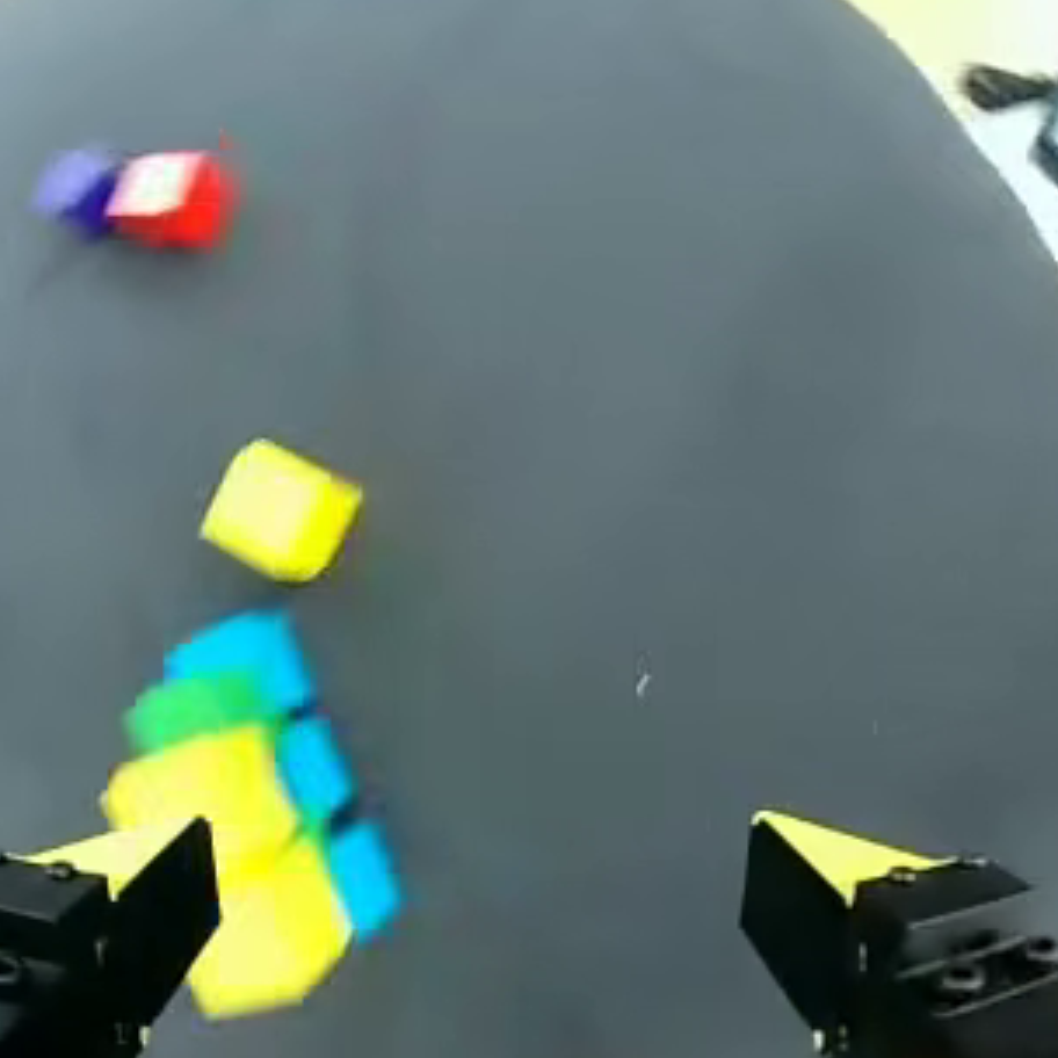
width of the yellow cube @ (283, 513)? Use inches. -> From the image, the width of the yellow cube @ (283, 513) is estimated at 1.7 inches.
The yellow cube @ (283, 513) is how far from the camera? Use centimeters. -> The yellow cube @ (283, 513) sits 22.0 centimeters from the camera.
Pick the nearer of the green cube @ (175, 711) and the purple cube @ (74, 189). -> Between the green cube @ (175, 711) and the purple cube @ (74, 189), the one that comes first in depth is the green cube.
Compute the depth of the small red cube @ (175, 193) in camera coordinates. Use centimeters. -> Looking through the camera, the small red cube @ (175, 193) is about 24.1 centimeters away.
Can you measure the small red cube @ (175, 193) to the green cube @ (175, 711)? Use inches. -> Straight-line distance, the small red cube @ (175, 193) to the green cube @ (175, 711): 7.6 inches.
